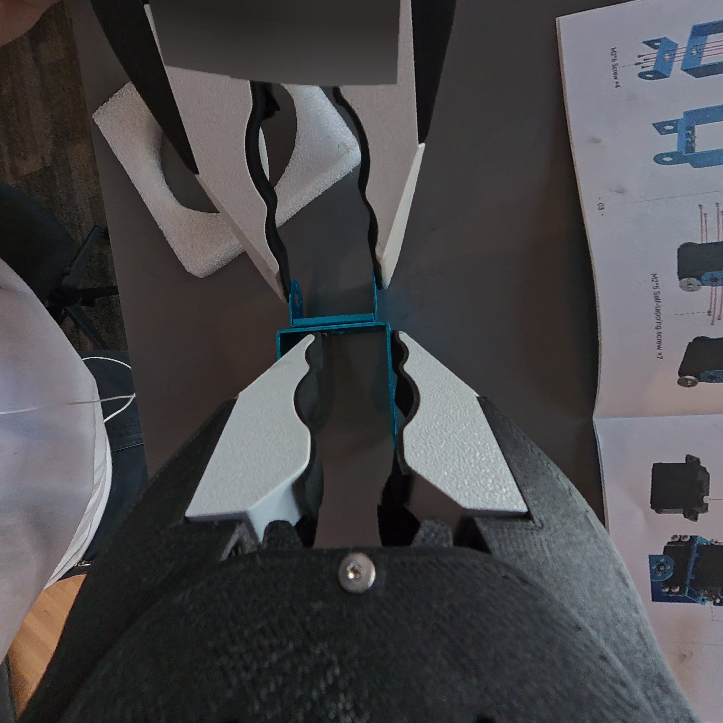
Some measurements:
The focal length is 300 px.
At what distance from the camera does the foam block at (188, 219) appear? I'd say 17.0 centimetres.
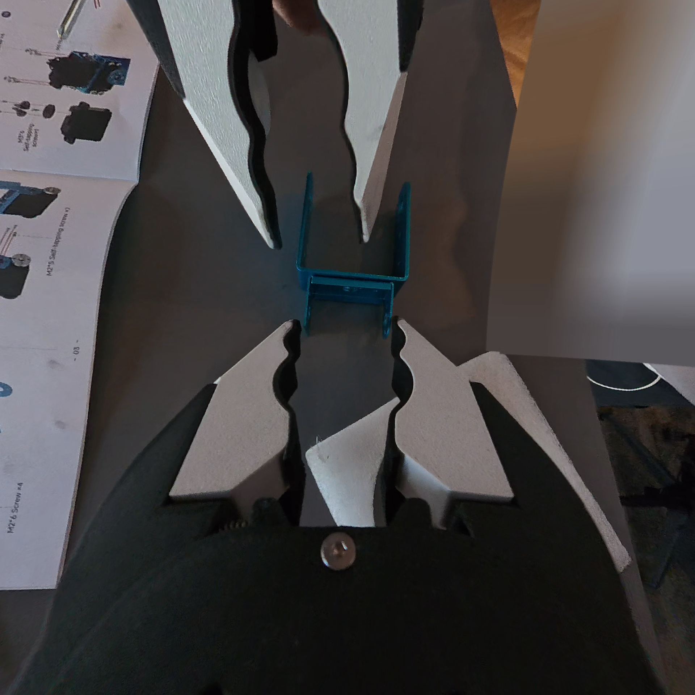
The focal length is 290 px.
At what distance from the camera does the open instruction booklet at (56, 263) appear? I'd say 14.6 centimetres.
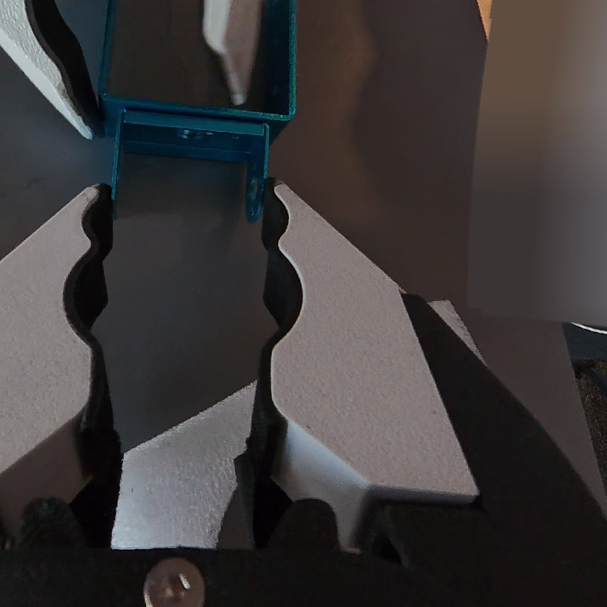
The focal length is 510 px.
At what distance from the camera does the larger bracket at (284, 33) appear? I'd say 14.8 centimetres.
